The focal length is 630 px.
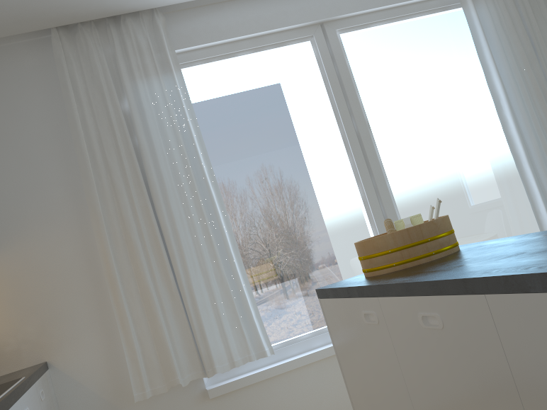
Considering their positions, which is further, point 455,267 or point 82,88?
point 82,88

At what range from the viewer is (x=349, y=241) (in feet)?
12.7

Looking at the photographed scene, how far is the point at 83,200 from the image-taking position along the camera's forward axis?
3428mm

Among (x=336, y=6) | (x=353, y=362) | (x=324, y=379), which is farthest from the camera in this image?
(x=336, y=6)

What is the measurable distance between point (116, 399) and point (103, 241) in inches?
32.9

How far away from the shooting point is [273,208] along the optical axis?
379cm

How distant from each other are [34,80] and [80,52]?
30 centimetres

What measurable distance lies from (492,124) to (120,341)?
109 inches

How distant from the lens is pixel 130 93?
351 cm

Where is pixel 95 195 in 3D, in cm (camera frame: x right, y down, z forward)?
(-97, -5, 337)

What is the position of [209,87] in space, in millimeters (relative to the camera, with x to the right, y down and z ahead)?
(-392, -719, 3806)

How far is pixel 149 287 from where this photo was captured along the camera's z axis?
3344mm

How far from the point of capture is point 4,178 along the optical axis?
3340 mm

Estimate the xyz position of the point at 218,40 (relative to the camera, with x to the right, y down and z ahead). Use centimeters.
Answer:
(-33, -100, 377)

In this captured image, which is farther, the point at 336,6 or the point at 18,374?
the point at 336,6

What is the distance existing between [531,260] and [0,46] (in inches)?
121

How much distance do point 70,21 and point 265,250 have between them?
1713mm

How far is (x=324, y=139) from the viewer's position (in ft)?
12.9

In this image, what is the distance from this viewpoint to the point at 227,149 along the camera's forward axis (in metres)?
3.77

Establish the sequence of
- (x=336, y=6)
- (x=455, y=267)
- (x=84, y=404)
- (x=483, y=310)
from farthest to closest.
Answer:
(x=336, y=6) > (x=84, y=404) > (x=455, y=267) > (x=483, y=310)

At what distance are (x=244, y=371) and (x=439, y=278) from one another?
2.13 metres

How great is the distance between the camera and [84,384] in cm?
329
